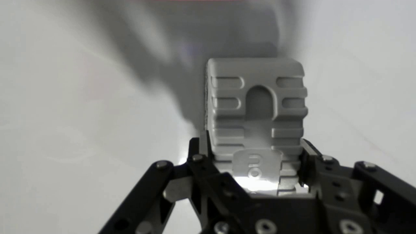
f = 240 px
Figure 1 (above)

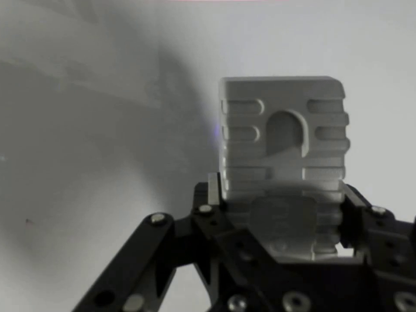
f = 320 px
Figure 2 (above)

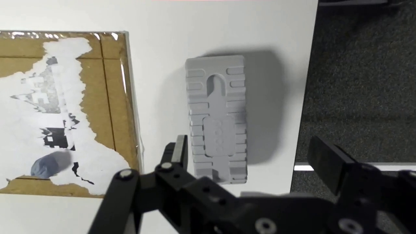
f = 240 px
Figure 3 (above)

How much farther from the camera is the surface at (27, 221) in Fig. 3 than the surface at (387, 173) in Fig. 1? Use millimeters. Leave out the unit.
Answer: 220
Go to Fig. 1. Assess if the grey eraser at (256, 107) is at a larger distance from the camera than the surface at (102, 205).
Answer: no
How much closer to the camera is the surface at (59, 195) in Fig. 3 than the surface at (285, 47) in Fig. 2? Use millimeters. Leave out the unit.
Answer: 58
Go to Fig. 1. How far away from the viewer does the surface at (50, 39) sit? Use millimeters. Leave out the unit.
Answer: 152
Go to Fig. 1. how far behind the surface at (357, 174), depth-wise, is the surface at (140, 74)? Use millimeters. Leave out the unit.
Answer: 45
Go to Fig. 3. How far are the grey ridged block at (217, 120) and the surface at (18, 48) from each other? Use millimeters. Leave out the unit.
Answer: 225
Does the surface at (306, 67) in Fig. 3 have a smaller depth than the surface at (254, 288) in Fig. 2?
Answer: no
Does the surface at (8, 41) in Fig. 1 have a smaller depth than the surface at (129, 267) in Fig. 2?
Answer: no
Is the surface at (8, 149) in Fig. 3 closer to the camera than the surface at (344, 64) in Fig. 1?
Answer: no
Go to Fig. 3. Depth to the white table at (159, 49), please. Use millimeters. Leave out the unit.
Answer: 244
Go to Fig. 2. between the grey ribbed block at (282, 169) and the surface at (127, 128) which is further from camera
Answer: surface at (127, 128)
